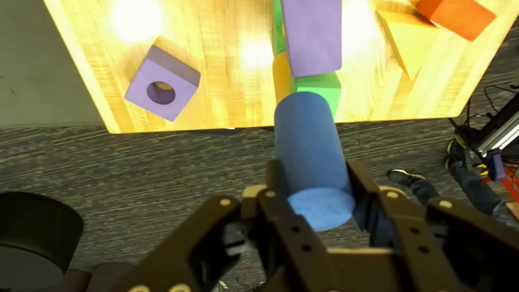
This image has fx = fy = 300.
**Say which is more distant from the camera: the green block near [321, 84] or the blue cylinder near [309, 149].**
It would be the green block.

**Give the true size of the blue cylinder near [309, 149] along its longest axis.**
close to 87 mm

